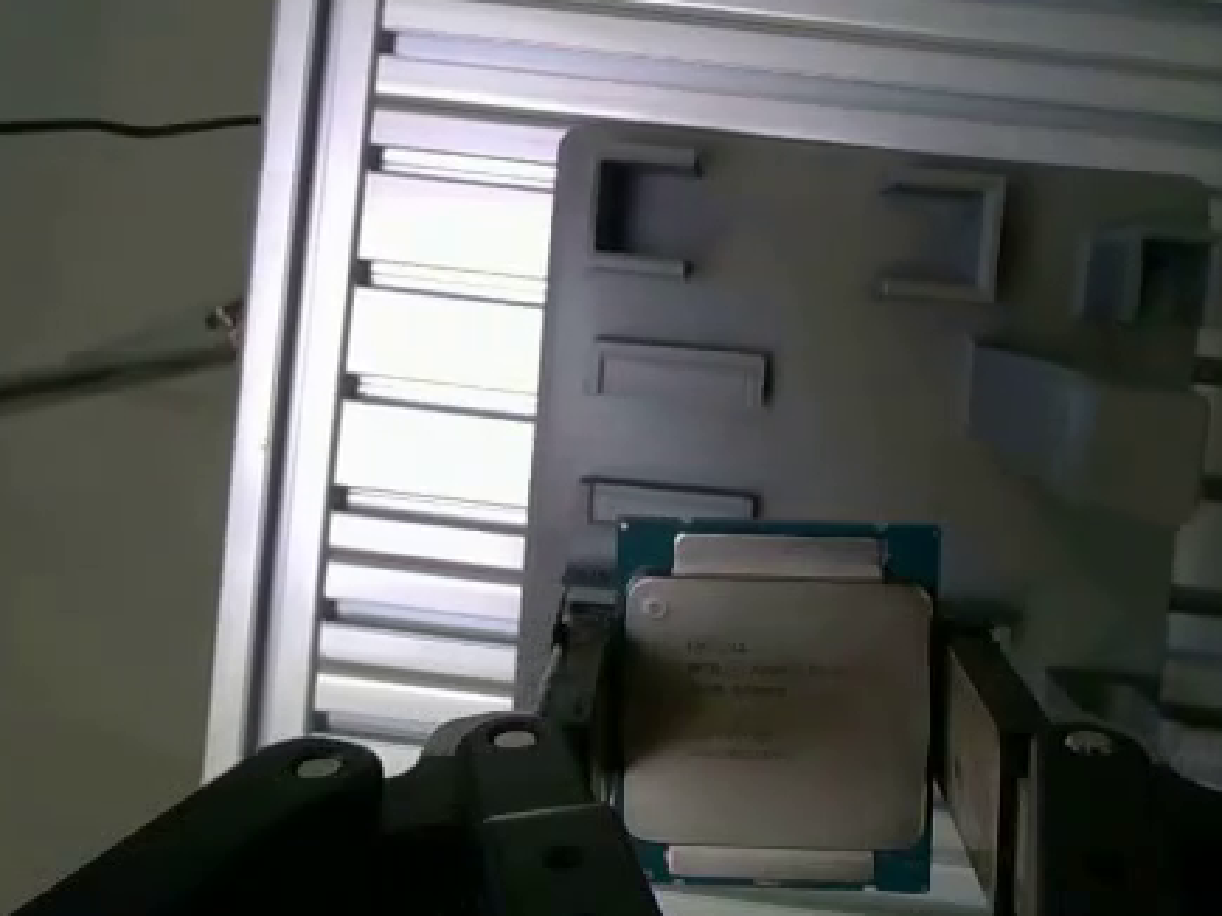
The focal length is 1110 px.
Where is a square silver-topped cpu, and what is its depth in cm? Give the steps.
Location: (776, 698)
Opposite edges: (770, 845), (779, 579)
Span in pixels = sqrt((779 - 770)**2 + (845 - 579)**2) = 266 px
Physical span ~ 3.8 cm
Distance = focal length * physical span / span in pixels = 1110 * 3.8 / 266 = 15.9 cm
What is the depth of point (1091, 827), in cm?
9.7
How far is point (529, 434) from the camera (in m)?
0.382
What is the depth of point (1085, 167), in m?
0.371
